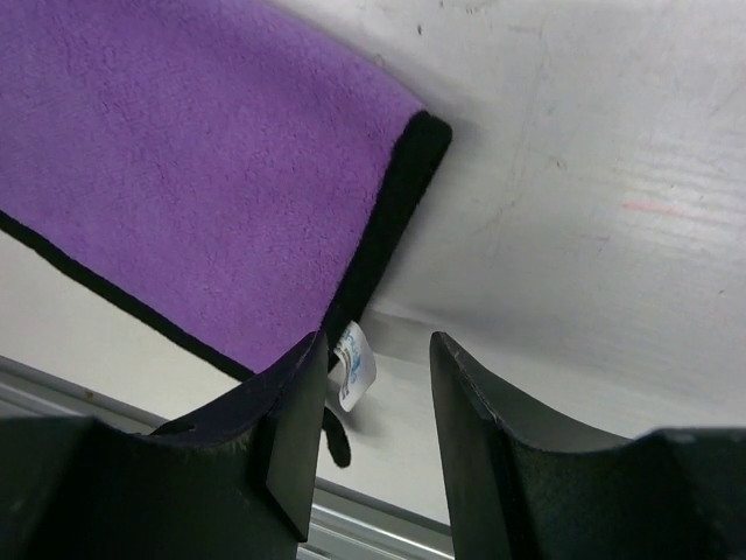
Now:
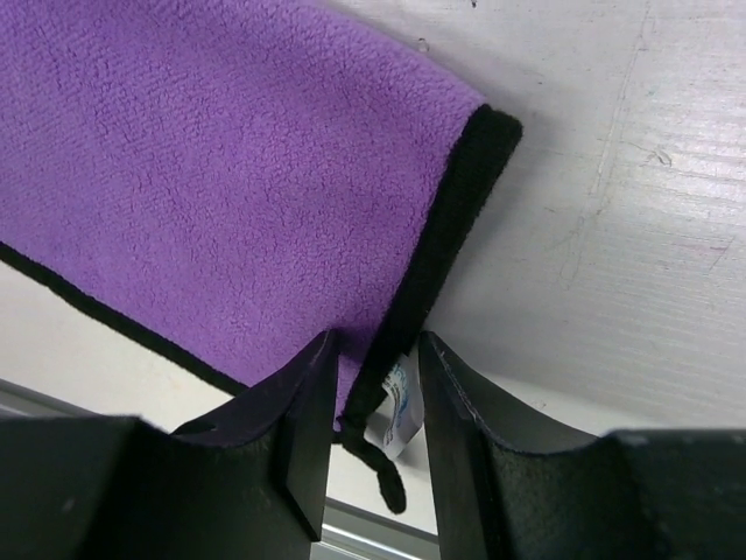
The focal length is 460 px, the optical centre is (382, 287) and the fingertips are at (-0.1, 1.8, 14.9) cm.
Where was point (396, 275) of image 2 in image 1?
[350, 250]
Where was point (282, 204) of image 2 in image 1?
[258, 184]
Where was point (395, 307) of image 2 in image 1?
[348, 278]
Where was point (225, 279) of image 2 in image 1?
[202, 249]
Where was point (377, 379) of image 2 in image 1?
[329, 345]
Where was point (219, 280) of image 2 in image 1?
[196, 250]
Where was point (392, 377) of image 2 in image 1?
[343, 342]
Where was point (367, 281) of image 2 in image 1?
[325, 254]
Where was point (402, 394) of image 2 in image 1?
[353, 359]
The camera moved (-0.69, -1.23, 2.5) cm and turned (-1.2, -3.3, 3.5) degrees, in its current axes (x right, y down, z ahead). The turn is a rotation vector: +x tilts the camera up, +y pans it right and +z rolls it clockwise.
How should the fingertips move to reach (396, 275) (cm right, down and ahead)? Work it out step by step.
Match in image 1: (350, 250)
Lens distortion: small
With the camera's turn undone = (350, 250) rotated by (1.2, 3.3, -3.5) degrees = (374, 242)
Parallax in y = 242 - 275 = -33 px
Pixels from centre = 242 - 287 = -45 px
Depth = (focal length × move down - pixels from centre × move ahead) / parallax = (460 × (-1.23) - (-45) × 2.5) / (-33) = (-565.8 - (-112.5)) / (-33) = -453.3 / (-33) = 13.7 cm
Right of the camera = (x - centre x) × depth / focal length = (396 - 382) × 13.7 / 460 = 0.4 cm
Down from the camera = (y - centre y) × depth / focal length = (275 - 287) × 13.7 / 460 = -0.4 cm
Offset = (right, down, depth) - fingertips = (0.4, -0.4, 13.7) - (-0.1, 1.8, 14.9) = (0.5, -2.2, -1.2) cm
If I closed now, would that point be between the fingertips? no
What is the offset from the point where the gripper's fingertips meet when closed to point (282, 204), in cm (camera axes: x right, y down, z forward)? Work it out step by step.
Match in image 1: (258, 184)
Lens distortion: small
With the camera's turn undone = (258, 184) rotated by (1.2, 3.3, -3.5) degrees = (279, 182)
Parallax in y = 182 - 204 = -22 px
Pixels from centre = 182 - 287 = -105 px
Depth = (focal length × move down - pixels from centre × move ahead) / parallax = (460 × (-1.23) - (-105) × 2.5) / (-22) = (-565.8 - (-262.5)) / (-22) = -303.3 / (-22) = 13.8 cm
Right of the camera = (x - centre x) × depth / focal length = (282 - 382) × 13.8 / 460 = -3.0 cm
Down from the camera = (y - centre y) × depth / focal length = (204 - 287) × 13.8 / 460 = -2.5 cm
Offset = (right, down, depth) - fingertips = (-3.0, -2.5, 13.8) - (-0.1, 1.8, 14.9) = (-2.9, -4.3, -1.1) cm
If I closed now, would that point be between the fingertips? no
